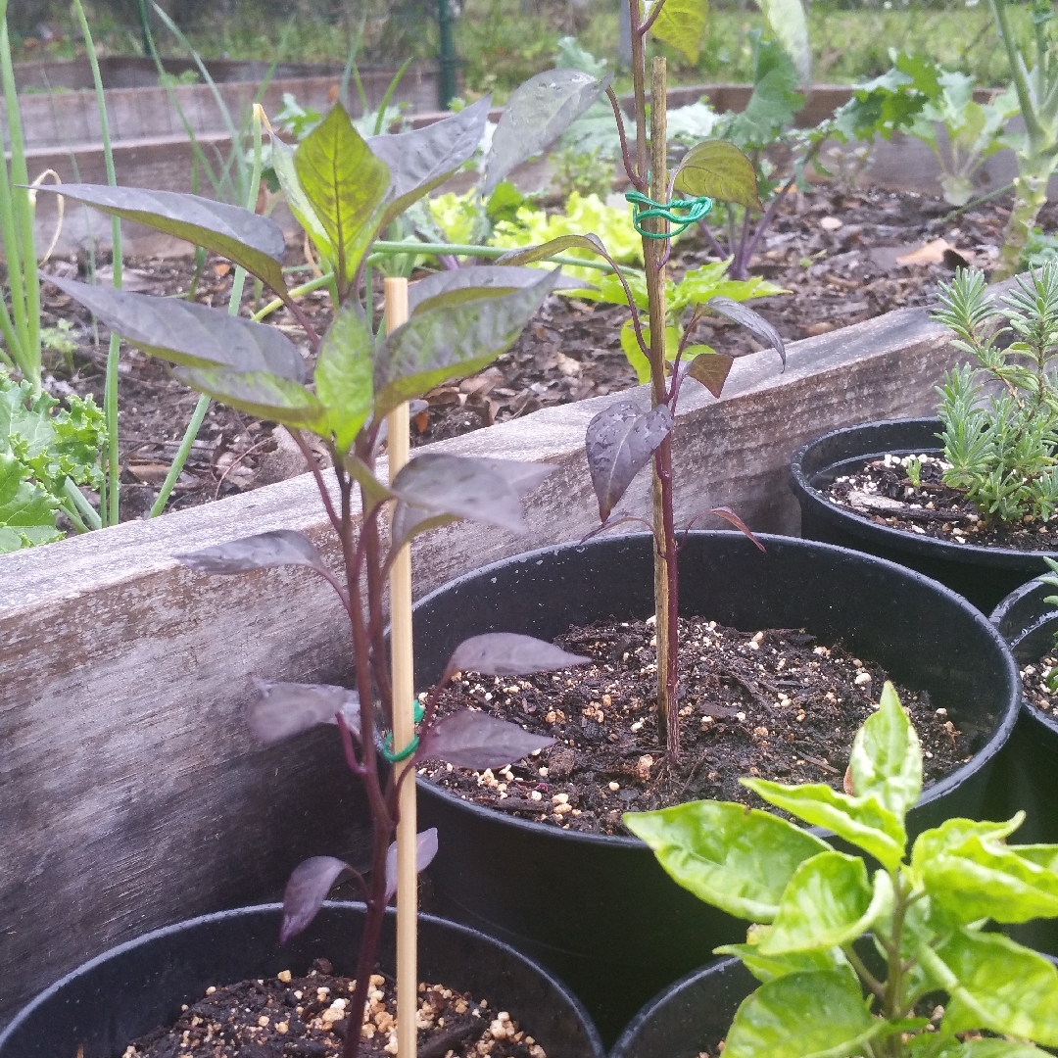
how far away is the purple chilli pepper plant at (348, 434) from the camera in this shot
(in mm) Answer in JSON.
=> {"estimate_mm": 541}
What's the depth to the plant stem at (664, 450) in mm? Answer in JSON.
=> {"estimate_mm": 741}
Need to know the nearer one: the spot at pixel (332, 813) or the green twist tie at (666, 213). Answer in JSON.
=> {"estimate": "green twist tie at (666, 213)"}
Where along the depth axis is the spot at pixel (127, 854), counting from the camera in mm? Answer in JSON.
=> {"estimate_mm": 783}
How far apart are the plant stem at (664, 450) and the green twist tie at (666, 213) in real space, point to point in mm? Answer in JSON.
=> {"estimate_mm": 113}
